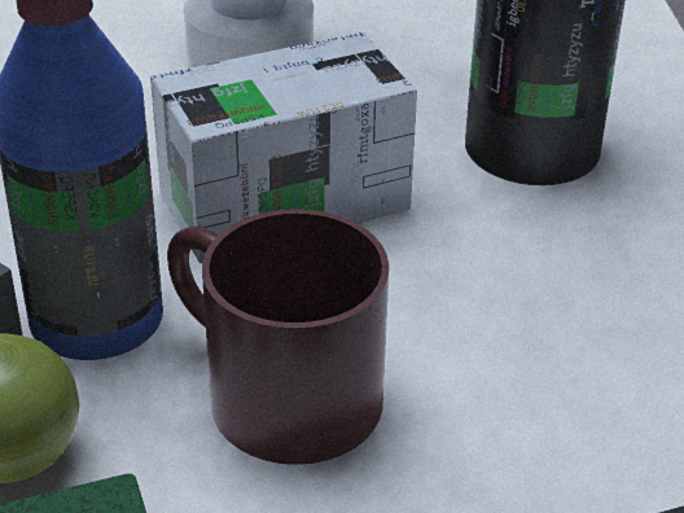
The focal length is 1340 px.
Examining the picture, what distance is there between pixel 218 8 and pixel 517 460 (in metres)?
0.358

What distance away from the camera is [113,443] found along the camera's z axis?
57.3cm

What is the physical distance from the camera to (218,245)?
1.827 ft

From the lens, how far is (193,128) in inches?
24.78

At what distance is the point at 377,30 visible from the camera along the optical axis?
854 mm

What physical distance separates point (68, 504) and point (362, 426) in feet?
0.437

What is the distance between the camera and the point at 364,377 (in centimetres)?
55.1

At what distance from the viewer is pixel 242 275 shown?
58.3cm

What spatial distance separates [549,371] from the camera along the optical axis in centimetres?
61.2

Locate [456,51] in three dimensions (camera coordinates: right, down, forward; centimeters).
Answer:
(7.2, -12.8, 83.5)

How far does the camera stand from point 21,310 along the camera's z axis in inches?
25.17

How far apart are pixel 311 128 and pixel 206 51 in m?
0.174

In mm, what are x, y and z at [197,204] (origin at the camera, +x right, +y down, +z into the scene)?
(-70, -25, 644)
